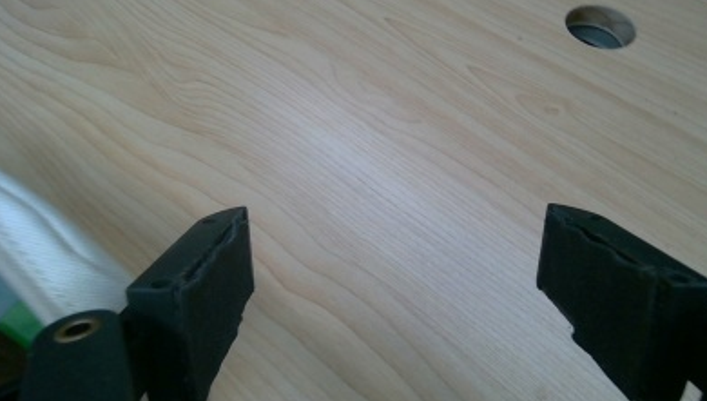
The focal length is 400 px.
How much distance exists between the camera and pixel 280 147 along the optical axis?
236mm

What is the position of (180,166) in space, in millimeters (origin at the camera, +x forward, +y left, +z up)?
(232, 101, 20)

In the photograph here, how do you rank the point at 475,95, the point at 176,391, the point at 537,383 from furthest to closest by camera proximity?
the point at 475,95 > the point at 537,383 > the point at 176,391

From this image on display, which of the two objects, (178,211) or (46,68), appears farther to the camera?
(46,68)

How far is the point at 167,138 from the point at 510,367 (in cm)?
22.5

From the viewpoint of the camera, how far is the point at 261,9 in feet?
0.986

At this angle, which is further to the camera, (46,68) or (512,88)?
(46,68)

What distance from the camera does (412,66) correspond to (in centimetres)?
26.6

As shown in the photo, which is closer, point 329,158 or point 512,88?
point 329,158

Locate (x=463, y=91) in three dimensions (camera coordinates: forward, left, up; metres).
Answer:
(0.254, -0.071, 0.071)

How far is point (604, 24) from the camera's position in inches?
11.15

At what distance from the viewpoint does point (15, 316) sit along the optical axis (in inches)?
6.85

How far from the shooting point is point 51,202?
223 mm

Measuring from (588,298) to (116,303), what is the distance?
0.359 ft

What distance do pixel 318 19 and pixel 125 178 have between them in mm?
174

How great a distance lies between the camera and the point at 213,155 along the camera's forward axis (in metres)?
0.235

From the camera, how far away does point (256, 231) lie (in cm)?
21.0

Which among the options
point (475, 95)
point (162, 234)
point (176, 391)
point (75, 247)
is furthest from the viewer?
point (475, 95)

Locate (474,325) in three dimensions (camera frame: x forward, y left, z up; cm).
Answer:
(18.3, -5.6, -5.8)

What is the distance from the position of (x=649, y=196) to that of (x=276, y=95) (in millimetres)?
228

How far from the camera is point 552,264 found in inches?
3.33

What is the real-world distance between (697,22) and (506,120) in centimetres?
18.0

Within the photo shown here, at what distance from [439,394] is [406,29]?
23.8 centimetres
